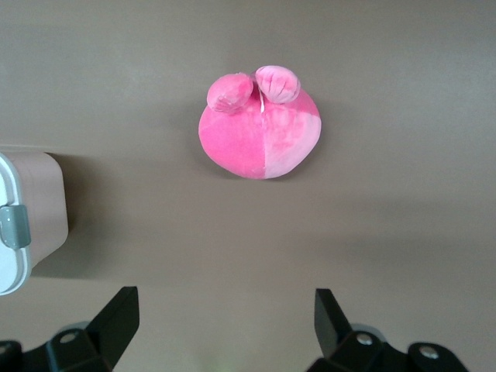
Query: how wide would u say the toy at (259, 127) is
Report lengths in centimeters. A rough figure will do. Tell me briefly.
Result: Measured across, the toy at (259, 127) comes to 18cm.
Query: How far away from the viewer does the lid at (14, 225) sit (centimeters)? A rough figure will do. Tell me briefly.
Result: From where the picture was taken, the lid at (14, 225) is about 43cm away.
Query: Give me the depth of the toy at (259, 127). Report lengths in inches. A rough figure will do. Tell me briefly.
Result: The toy at (259, 127) lies at roughly 15in from the camera.
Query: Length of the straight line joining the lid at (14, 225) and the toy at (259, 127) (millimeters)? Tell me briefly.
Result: The estimated distance from the toy at (259, 127) to the lid at (14, 225) is 378mm.
